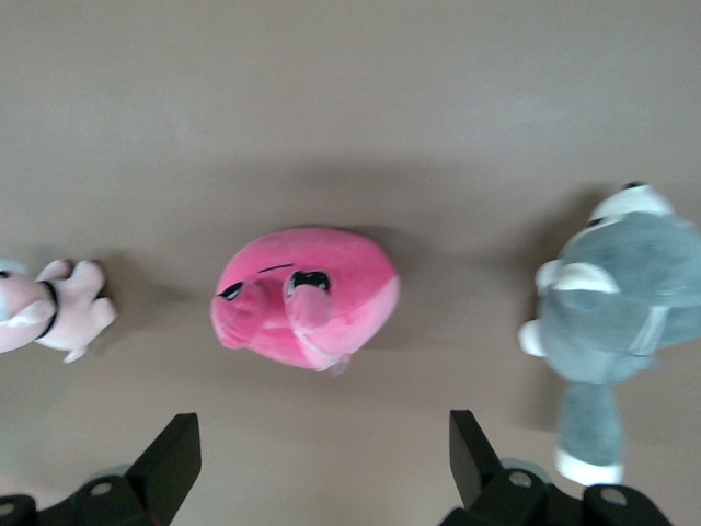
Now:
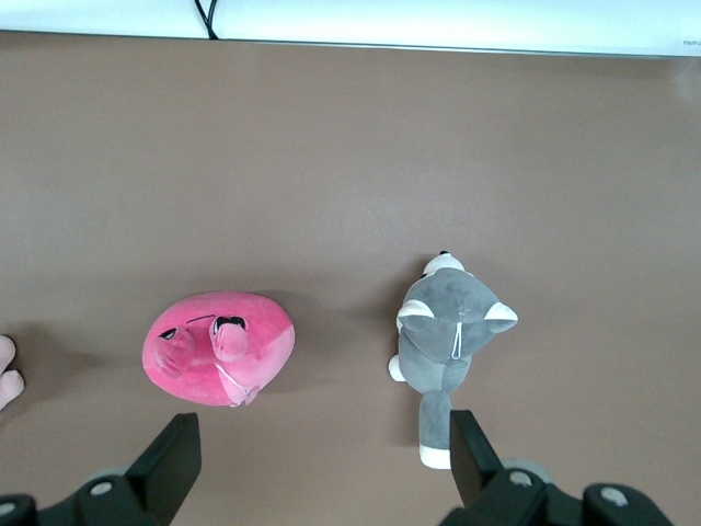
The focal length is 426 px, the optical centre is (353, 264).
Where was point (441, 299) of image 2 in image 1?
[633, 267]
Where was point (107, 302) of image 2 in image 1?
[186, 232]
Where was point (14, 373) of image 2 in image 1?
[105, 300]
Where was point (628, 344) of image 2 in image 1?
out of view
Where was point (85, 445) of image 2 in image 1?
[177, 377]
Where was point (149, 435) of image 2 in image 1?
[236, 376]
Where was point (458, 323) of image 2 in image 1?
[656, 307]
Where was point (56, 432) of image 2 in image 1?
[150, 361]
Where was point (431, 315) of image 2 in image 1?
[611, 290]
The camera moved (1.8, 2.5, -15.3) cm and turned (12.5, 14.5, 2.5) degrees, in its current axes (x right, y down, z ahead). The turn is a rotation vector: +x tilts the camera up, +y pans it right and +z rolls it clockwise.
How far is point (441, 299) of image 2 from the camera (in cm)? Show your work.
Same point in image 1: (633, 267)
Lens distortion: small
Without the rotation = (633, 267) rotated by (-12.5, -14.5, -2.5) degrees = (504, 347)
Disparity in x = 504 - 441 = 63 px
Pixels from centre = 504 - 353 = 151 px
Depth = (focal length · move right - pixels from centre · move ahead) / disparity = (426 · 1.8 - 151 · (-15.3)) / 63 = (766.8 - (-2310.3)) / 63 = 3077.1 / 63 = 48.8 cm
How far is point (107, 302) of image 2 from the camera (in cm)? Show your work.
Same point in image 1: (186, 232)
Lens distortion: small
Without the rotation = (186, 232) rotated by (-12.5, -14.5, -2.5) degrees = (42, 339)
Disparity in x = 42 - 107 = -65 px
Pixels from centre = 42 - 353 = -311 px
Depth = (focal length · move right - pixels from centre · move ahead) / disparity = (426 · 1.8 - (-311) · (-15.3)) / (-65) = (766.8 - 4758.3) / (-65) = -3991.5 / (-65) = 61.4 cm
